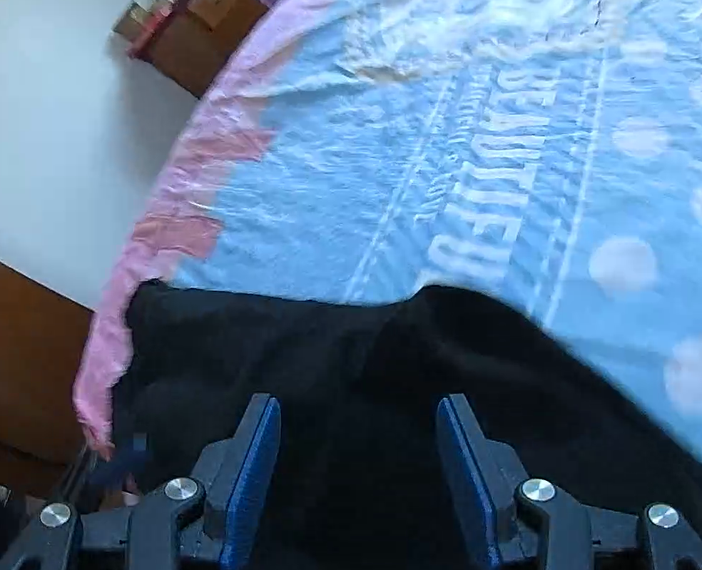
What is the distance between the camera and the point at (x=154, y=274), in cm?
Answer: 49.1 cm
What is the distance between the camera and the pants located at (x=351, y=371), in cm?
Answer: 21.3 cm
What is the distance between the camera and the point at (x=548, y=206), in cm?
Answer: 20.1 cm
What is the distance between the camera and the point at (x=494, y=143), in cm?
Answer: 24.2 cm
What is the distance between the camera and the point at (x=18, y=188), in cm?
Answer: 157.3 cm
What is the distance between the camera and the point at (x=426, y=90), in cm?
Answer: 31.0 cm
